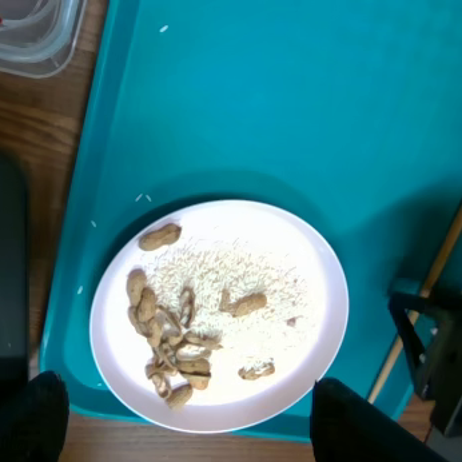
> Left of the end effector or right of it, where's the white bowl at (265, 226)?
Right
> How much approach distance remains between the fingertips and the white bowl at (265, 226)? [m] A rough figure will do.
0.21 m
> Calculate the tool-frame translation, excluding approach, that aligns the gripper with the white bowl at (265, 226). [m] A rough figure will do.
0.05 m right, 0.05 m down
